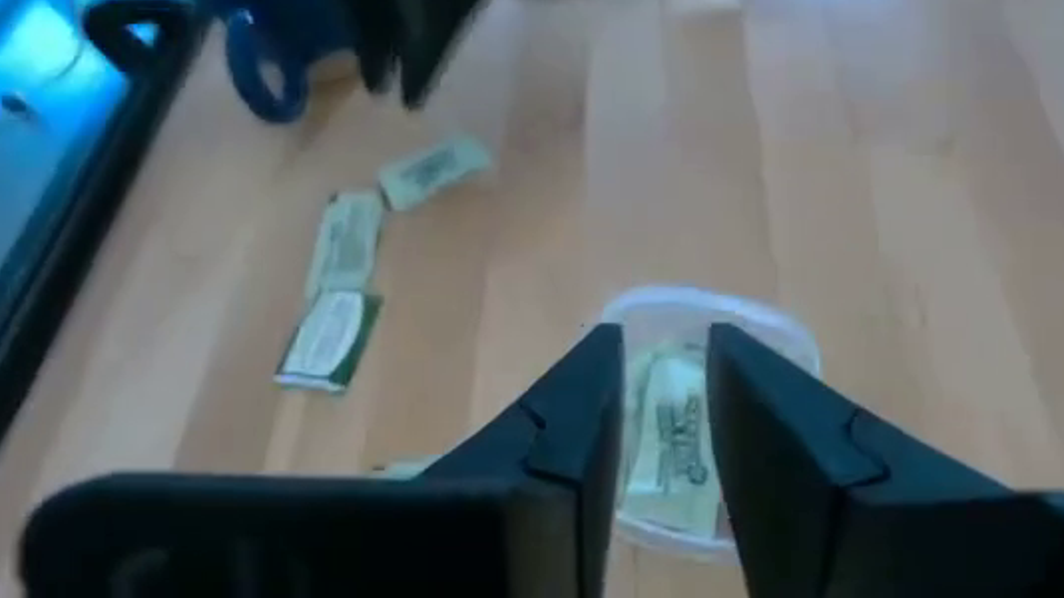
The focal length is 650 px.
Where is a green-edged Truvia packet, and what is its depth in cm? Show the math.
Position in the image: (329, 339)
Endpoints: (308, 387), (349, 292)
Size in the image = √((349 − 308)² + (387 − 292)²) = 103 px
Real size ≈ 5.0 cm
Depth = focal length × real size ÷ size in the image = 650 × 5.0 ÷ 103 = 31.6 cm
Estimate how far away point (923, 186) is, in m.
0.313
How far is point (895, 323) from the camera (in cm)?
28.0
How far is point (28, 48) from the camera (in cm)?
230.1
